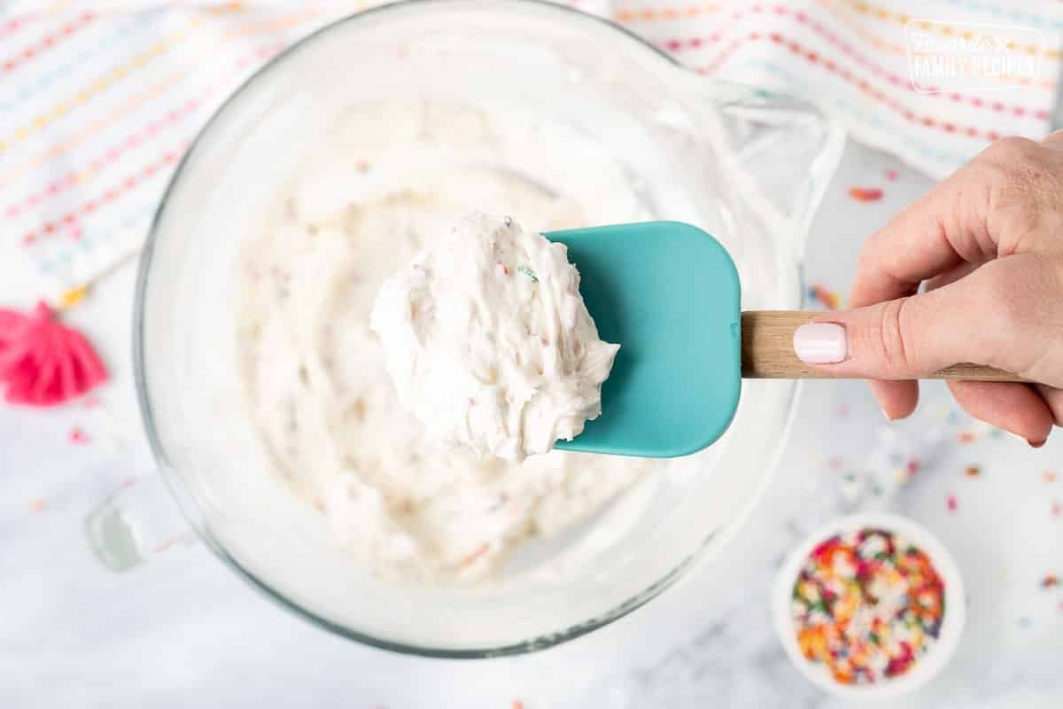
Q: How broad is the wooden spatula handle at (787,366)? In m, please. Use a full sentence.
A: Measured across, the wooden spatula handle at (787,366) comes to 0.018 m.
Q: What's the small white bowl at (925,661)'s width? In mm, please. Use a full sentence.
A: The breadth of the small white bowl at (925,661) is about 61 mm.
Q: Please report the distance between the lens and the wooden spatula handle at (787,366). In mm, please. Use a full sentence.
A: Seen from the camera, the wooden spatula handle at (787,366) lies at a depth of 354 mm.
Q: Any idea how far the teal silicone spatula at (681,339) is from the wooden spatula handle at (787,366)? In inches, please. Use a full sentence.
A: Going straight from the teal silicone spatula at (681,339) to the wooden spatula handle at (787,366) covers 1.2 in.
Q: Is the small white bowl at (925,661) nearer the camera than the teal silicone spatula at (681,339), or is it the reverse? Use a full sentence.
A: Looking at the small white bowl at (925,661) and the teal silicone spatula at (681,339), the camera sits closer to the teal silicone spatula.
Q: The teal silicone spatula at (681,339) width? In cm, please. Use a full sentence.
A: Width-wise, the teal silicone spatula at (681,339) comes in at 6.2 cm.
